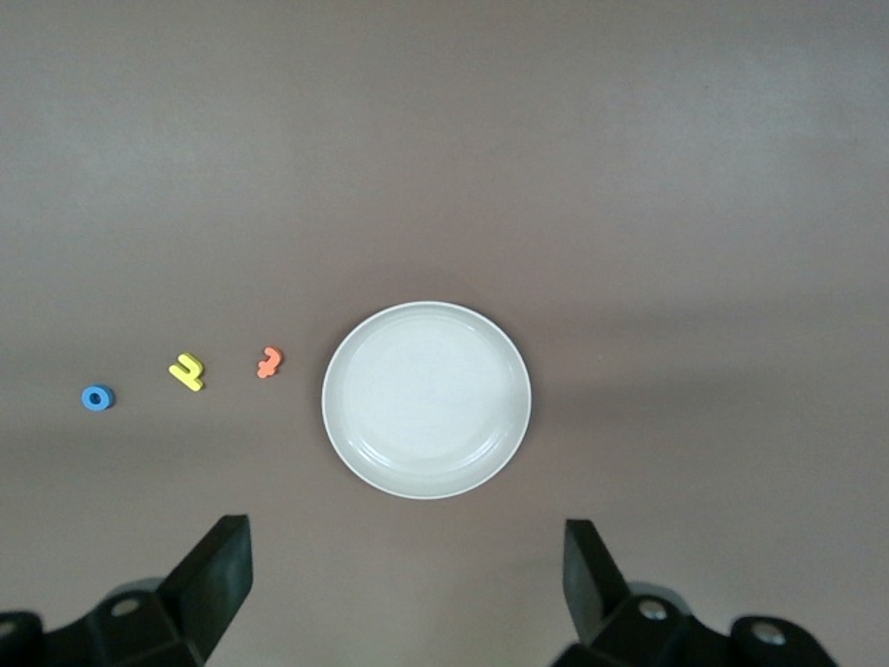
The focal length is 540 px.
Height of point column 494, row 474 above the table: 2.2 cm.
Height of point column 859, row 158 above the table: 0.0 cm.
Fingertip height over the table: 36.1 cm.
